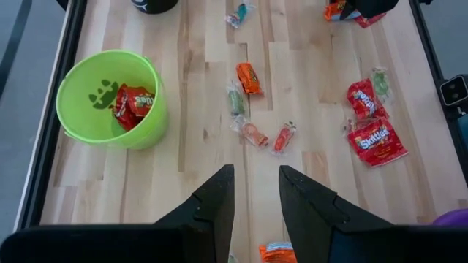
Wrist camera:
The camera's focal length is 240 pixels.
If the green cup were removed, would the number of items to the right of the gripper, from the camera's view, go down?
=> no
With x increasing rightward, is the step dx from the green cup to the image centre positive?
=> yes
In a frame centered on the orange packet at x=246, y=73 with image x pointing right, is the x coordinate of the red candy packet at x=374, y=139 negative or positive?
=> positive
